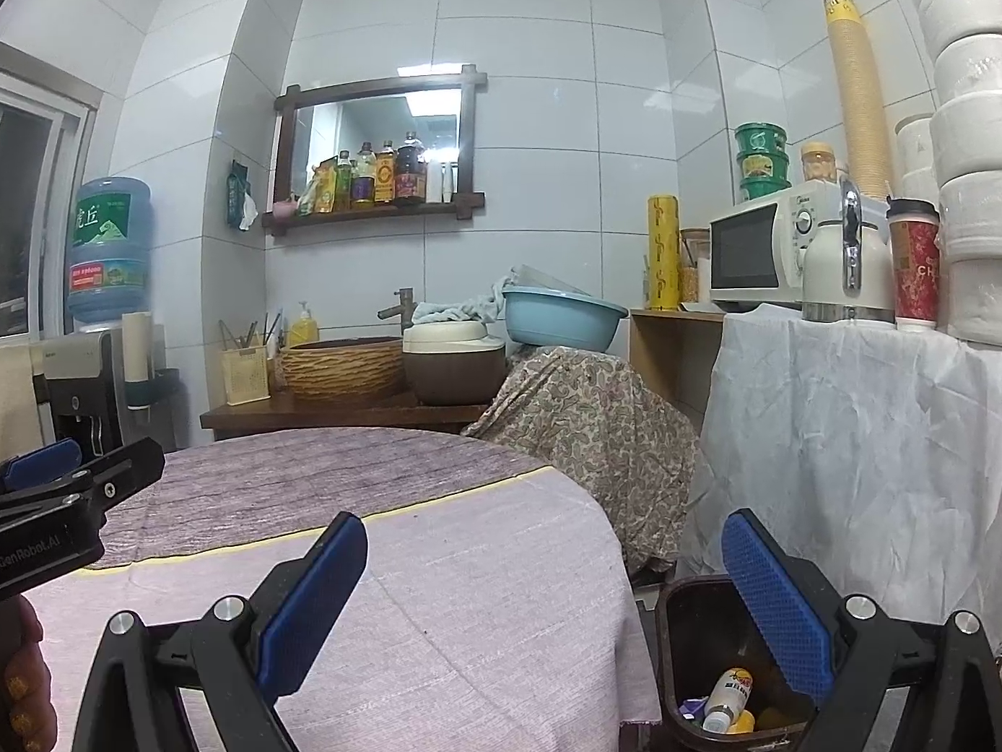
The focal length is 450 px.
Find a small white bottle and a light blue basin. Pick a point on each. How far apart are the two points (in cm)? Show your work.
Small white bottle: at (732, 698), depth ≈ 54.2 cm
Light blue basin: at (562, 318), depth ≈ 107.9 cm
Gap across the image ≈ 72.0 cm
Depth gap = 107.9 - 54.2 = 53.7 cm
Distance = √(gap across the image² + depth gap²) = √(72.0² + 53.7²) = 89.8 cm
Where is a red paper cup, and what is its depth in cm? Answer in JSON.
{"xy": [917, 268], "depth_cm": 41.3}
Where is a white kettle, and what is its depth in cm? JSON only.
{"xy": [847, 268], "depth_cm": 53.2}
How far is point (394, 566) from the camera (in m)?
0.360
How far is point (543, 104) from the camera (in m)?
1.326
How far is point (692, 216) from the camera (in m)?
1.349
